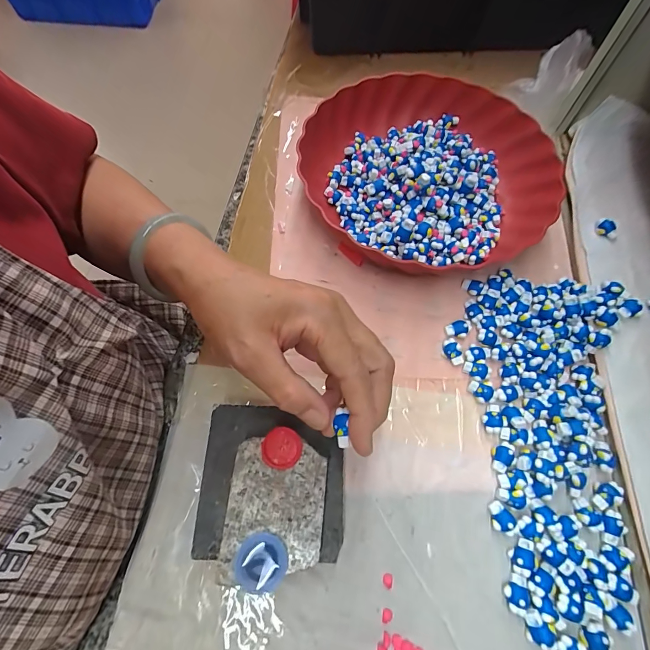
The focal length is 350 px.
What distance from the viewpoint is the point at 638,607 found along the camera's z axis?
0.228 meters

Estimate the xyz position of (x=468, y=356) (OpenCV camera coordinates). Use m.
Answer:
(0.120, 0.026, 0.295)

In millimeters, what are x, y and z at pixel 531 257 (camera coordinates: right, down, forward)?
(202, -66, 344)

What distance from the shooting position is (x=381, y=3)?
0.510 m

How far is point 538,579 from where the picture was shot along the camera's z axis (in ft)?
0.749

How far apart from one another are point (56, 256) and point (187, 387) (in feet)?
0.437

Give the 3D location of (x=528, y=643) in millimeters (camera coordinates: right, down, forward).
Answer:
(129, 202, 222)

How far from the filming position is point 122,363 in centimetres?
21.4

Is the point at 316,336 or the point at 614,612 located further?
the point at 614,612

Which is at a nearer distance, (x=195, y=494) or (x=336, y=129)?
(x=195, y=494)

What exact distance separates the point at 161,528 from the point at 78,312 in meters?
0.160

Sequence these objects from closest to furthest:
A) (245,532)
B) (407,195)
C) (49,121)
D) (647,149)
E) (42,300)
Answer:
(42,300) → (245,532) → (49,121) → (407,195) → (647,149)

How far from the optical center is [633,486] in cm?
25.2

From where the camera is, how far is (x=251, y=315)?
0.185m

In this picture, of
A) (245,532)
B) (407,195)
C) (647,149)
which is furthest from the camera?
(647,149)

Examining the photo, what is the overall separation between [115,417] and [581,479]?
320mm

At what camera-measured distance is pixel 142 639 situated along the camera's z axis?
0.222 metres

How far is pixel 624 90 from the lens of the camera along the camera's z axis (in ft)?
1.184

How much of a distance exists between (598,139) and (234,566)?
512 millimetres

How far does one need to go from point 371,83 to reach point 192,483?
0.435m

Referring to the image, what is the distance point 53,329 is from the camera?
0.596ft

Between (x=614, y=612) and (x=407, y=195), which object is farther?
(x=407, y=195)

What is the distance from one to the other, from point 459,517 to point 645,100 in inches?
17.80
